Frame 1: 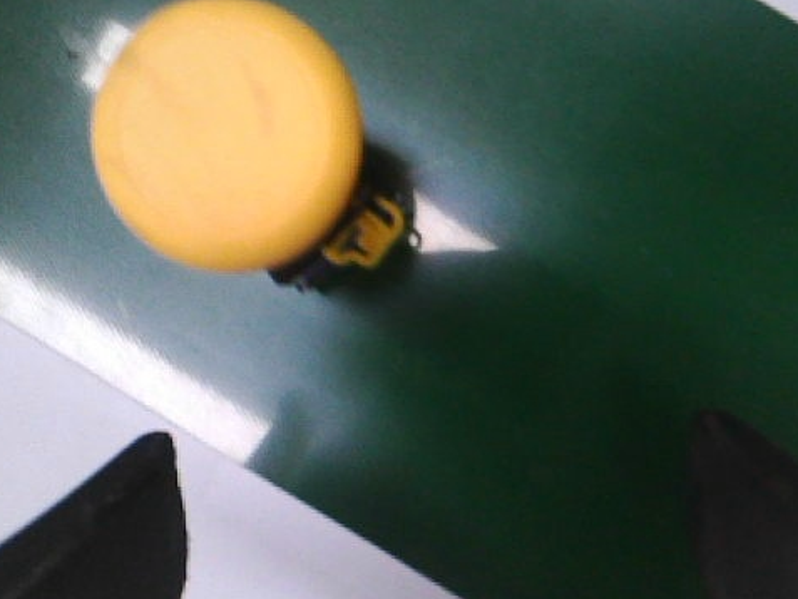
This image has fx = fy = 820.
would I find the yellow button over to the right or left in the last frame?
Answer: left
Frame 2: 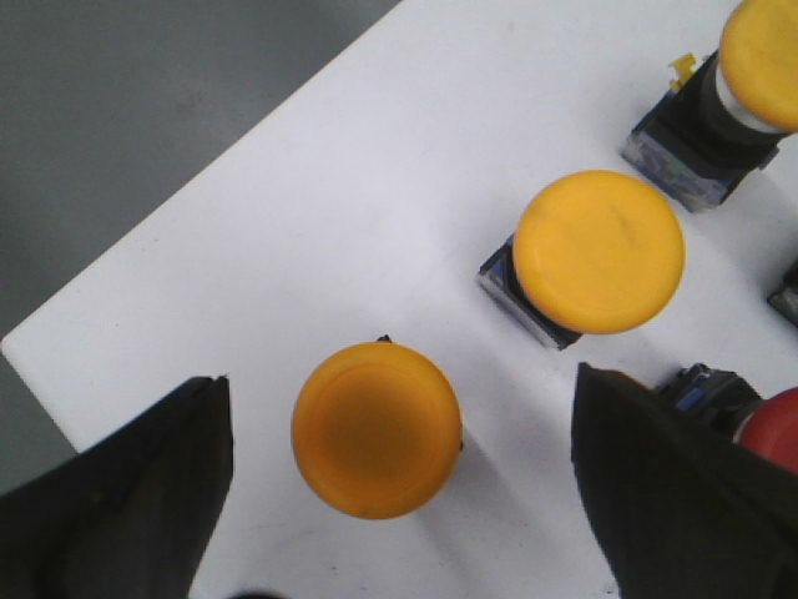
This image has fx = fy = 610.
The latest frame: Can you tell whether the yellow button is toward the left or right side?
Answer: right
